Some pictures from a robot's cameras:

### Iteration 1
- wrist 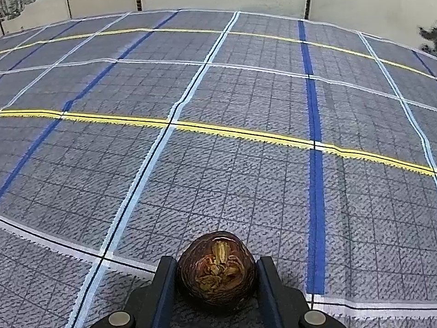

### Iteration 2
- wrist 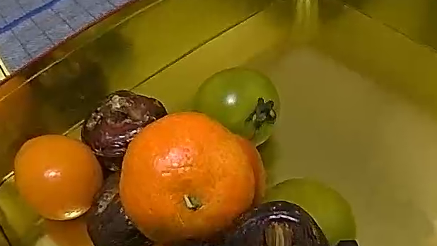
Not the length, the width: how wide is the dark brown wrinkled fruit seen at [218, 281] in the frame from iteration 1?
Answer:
~33 millimetres.
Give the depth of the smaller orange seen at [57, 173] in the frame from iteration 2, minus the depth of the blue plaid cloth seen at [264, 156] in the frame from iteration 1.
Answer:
-25 millimetres.
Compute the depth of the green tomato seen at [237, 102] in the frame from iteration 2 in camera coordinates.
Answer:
~170 millimetres.
